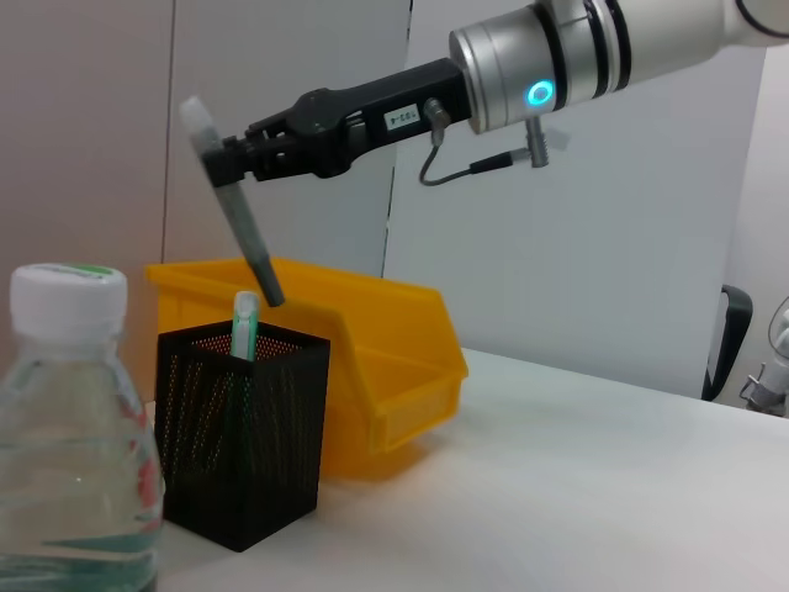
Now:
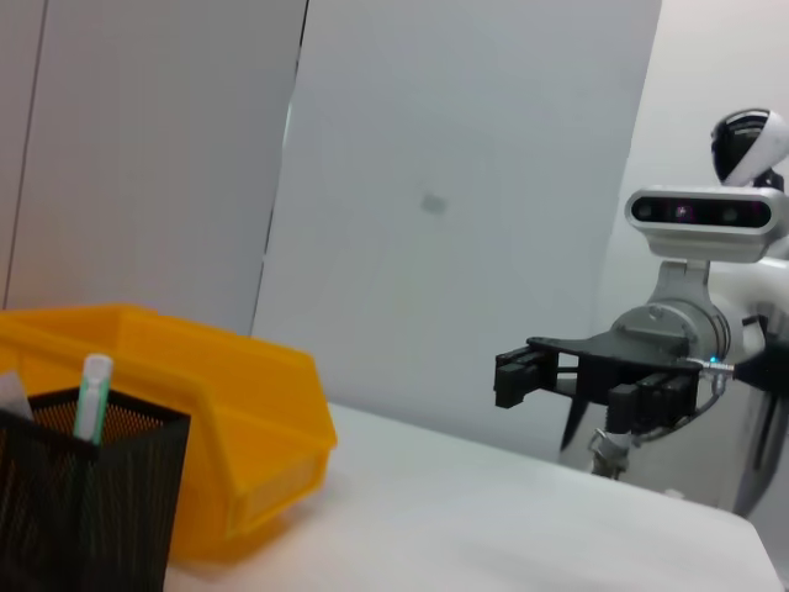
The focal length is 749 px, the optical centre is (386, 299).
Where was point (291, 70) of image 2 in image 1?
[406, 22]
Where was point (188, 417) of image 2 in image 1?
[327, 342]
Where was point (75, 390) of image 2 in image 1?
[229, 323]
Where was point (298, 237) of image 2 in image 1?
[422, 187]
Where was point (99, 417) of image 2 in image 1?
[251, 345]
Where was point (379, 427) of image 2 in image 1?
[510, 368]
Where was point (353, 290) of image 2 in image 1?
[478, 236]
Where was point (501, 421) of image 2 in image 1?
[637, 359]
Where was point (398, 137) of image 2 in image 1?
hidden
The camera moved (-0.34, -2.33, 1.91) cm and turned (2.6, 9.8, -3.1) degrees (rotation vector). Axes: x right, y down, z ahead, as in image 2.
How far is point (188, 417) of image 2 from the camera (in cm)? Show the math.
In image 1: (327, 342)
Lens distortion: small
Corrected for the turn = (327, 342) rotated by (-2.6, -9.8, 3.1) degrees = (191, 371)
Disparity in y = 371 - 417 = -46 px
Pixels from centre = 371 - 299 = 72 px
Depth = (focal length * move down - pixels from centre * move ahead) / disparity = (749 * (-2.33) - 72 * 1.91) / (-46) = (-1745.17 - 137.52) / (-46) = -1882.69 / (-46) = 40.9 cm
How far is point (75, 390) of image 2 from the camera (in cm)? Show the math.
In image 1: (229, 323)
Lens distortion: small
Corrected for the turn = (229, 323) rotated by (-2.6, -9.8, 3.1) degrees = (86, 347)
Disparity in y = 347 - 390 = -43 px
Pixels from centre = 347 - 299 = 48 px
Depth = (focal length * move down - pixels from centre * move ahead) / disparity = (749 * (-2.33) - 48 * 1.91) / (-43) = (-1745.17 - 91.68) / (-43) = -1836.85 / (-43) = 42.7 cm
